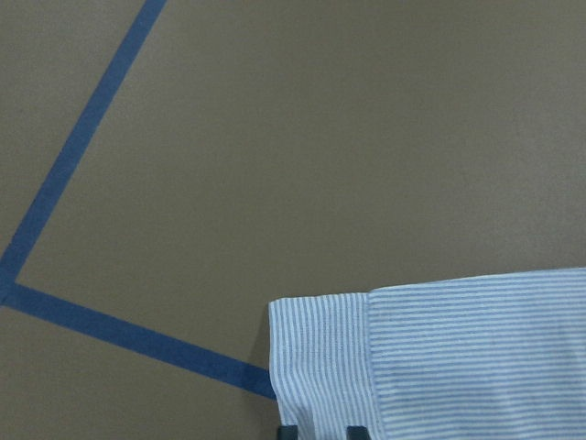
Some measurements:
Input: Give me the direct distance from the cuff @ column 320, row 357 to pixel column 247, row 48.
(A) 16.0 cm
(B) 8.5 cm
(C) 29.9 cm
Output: A
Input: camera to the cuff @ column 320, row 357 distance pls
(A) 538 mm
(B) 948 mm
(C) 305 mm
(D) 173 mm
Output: D
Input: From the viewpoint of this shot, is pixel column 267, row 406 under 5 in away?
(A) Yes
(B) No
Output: B
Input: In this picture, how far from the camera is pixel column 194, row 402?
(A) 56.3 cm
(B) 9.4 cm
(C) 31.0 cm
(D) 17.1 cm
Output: D
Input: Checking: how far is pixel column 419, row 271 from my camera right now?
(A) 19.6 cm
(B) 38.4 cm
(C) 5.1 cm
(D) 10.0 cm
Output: A
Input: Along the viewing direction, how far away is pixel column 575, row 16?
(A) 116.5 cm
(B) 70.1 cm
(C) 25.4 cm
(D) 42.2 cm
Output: C
